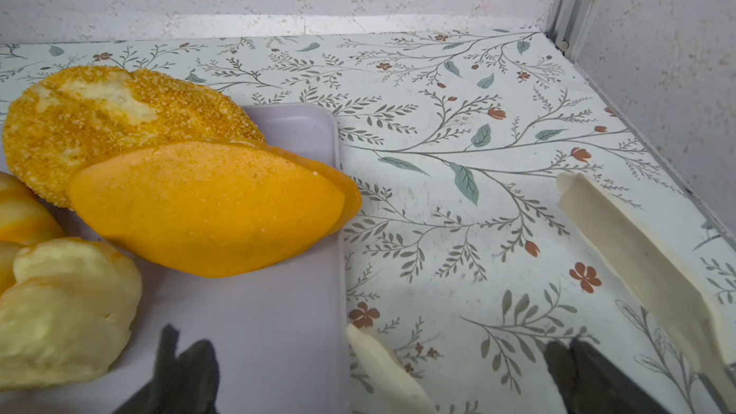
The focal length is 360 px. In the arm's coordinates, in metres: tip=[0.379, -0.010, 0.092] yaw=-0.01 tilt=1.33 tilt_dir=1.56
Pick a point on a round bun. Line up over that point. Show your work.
Round bun: at (89, 113)
Going straight down, the gripper lands at: (391, 395)
Gap right in the picture ≈ -0.167 m
Gap up in the picture ≈ 0.128 m
Picture right, in the arm's axes = (cos(yaw), sin(yaw)) = (cos(-0.01), sin(-0.01)) = (1.000, -0.010)
Picture up, in the arm's axes = (-sin(yaw), cos(yaw)) = (0.010, 1.000)
Move = gap right × picture right + gap up × picture up = -0.167 × (1.000, -0.010) + 0.128 × (0.010, 1.000) = (-0.166, 0.130) m
New position = tip + move = (0.379, -0.010) + (-0.166, 0.130) = (0.213, 0.120) m
Distance to move = √((-0.166)² + 0.130²) = 0.211 m
Lined up before moving (within 0.02 m)? 0.211 ≥ 0.02, so no
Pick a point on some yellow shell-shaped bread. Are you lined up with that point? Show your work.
Yellow shell-shaped bread: at (1, 215)
Going straight down, the gripper lands at: (391, 395)
Gap right in the picture ≈ -0.209 m
Gap up in the picture ≈ 0.090 m
Picture right, in the arm's axes = (cos(yaw), sin(yaw)) = (cos(-0.01), sin(-0.01)) = (1.000, -0.010)
Picture up, in the arm's axes = (-sin(yaw), cos(yaw)) = (0.010, 1.000)
Move = gap right × picture right + gap up × picture up = -0.209 × (1.000, -0.010) + 0.090 × (0.010, 1.000) = (-0.208, 0.092) m
New position = tip + move = (0.379, -0.010) + (-0.208, 0.092) = (0.171, 0.082) m
Distance to move = √((-0.208)² + 0.092²) = 0.227 m
Lined up (within 0.02 m)? 0.227 ≥ 0.02, so no
